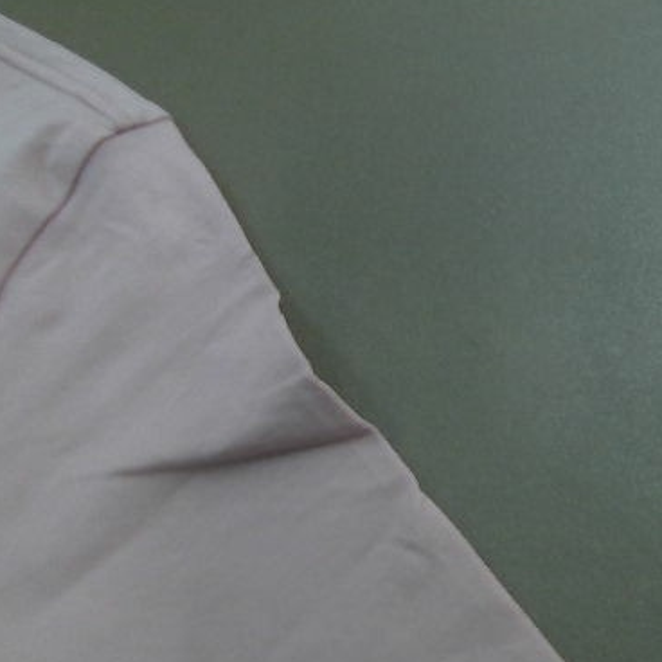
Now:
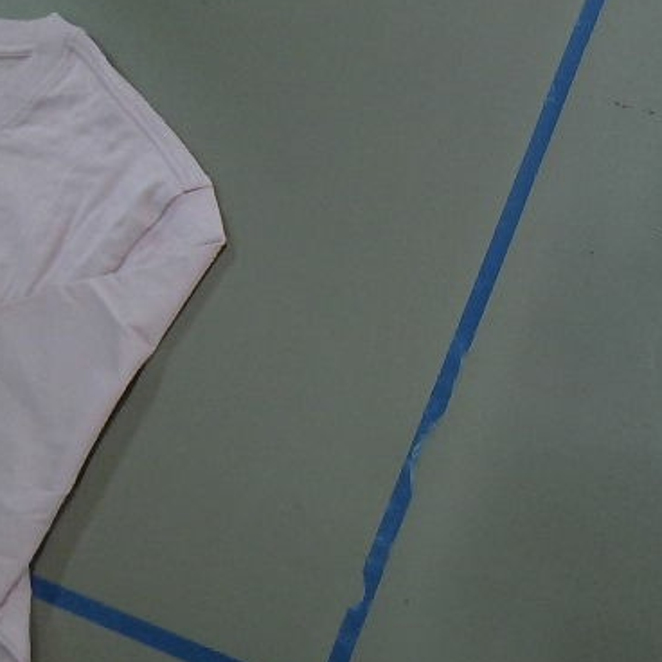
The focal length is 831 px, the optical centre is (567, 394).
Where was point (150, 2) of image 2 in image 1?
out of view
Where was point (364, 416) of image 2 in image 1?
[650, 479]
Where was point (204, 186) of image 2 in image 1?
[153, 120]
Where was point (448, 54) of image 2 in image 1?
out of view
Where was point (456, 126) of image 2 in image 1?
out of view
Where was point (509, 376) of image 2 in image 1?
out of view
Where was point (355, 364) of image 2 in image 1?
[589, 379]
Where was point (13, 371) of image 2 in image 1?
out of view
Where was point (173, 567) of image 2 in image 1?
out of view
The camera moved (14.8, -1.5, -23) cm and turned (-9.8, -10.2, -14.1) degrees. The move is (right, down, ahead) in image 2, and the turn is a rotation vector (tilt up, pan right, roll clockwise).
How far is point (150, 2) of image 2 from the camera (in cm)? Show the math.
Same point in image 1: out of view, so can't triangulate
Depth ≈ 47.5 cm
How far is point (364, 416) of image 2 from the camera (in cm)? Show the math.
Same point in image 1: (650, 479)
Lens distortion: small
With the camera's turn undone = (650, 479) rotated by (9.8, 10.2, 14.1) degrees = (795, 375)
Disparity in x = 795 - 364 = 431 px
Pixels from centre = 795 - 567 = 228 px
Depth = (focal length · move right - pixels from centre · move ahead) / disparity = (831 · 14.8 - 228 · (-23)) / 431 = (12298.8 - (-5244)) / 431 = 17542.8 / 431 = 40.7 cm
